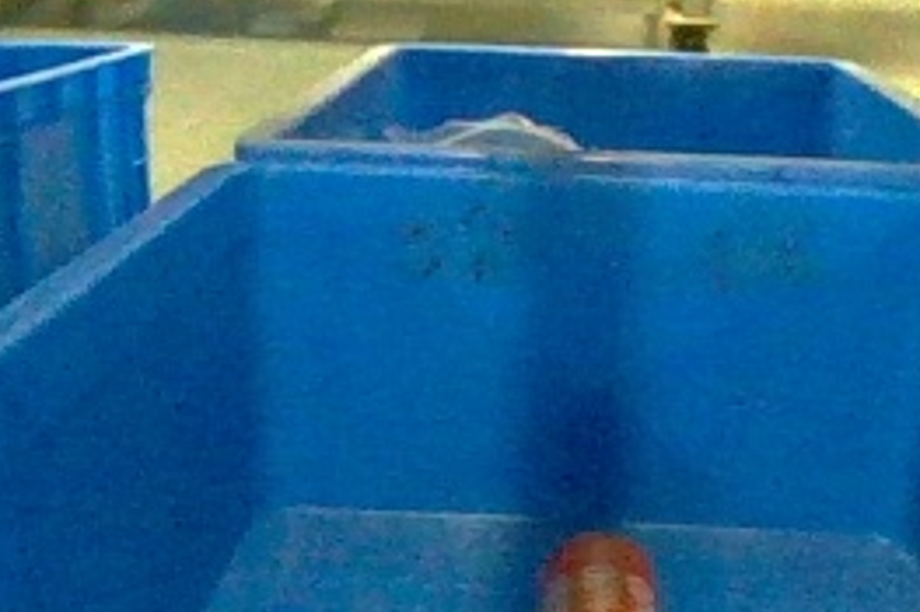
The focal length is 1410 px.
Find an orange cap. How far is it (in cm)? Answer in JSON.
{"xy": [599, 599], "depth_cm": 46.9}
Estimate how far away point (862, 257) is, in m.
0.586
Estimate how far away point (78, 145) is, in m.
0.894
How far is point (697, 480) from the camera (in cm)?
62.3
